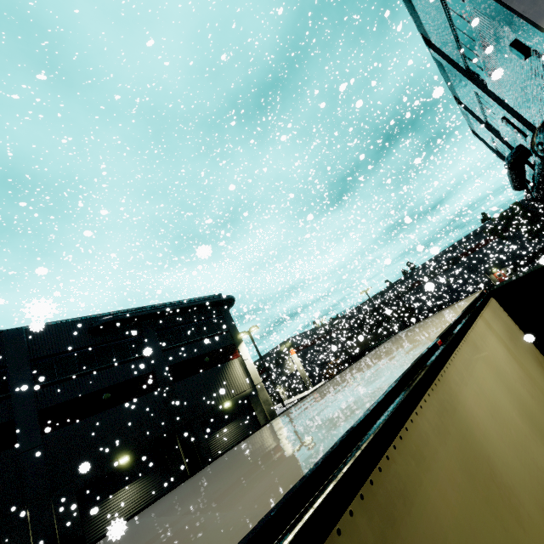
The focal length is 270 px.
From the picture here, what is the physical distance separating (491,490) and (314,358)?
60.8 meters

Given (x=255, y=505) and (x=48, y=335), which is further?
(x=48, y=335)

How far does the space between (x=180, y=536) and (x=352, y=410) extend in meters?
1.39

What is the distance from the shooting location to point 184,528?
165 centimetres

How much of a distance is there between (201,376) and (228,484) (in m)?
23.2

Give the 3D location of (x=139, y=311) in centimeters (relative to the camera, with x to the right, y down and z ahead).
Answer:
(-1073, 321, 2208)

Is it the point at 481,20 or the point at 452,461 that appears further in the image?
the point at 481,20

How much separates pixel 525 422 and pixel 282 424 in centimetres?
294

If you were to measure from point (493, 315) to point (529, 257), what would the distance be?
5892 cm

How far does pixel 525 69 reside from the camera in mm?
8344

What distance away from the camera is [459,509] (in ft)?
5.91

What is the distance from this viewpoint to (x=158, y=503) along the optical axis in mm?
2797

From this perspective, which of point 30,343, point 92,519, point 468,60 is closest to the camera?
point 468,60

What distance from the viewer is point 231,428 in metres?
22.6

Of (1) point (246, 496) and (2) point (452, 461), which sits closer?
(1) point (246, 496)

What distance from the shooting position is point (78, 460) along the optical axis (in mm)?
16094

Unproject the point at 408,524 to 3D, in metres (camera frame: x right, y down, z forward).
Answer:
(0.76, 1.40, 1.51)

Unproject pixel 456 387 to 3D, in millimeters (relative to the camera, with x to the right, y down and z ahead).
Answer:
(1879, 1176, 2777)

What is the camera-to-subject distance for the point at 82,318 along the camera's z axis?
67.1 ft

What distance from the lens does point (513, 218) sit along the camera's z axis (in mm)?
48688

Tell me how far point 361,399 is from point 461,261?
211ft

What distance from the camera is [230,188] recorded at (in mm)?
3953

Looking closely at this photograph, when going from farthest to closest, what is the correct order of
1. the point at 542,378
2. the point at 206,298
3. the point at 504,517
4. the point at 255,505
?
the point at 206,298 → the point at 542,378 → the point at 504,517 → the point at 255,505
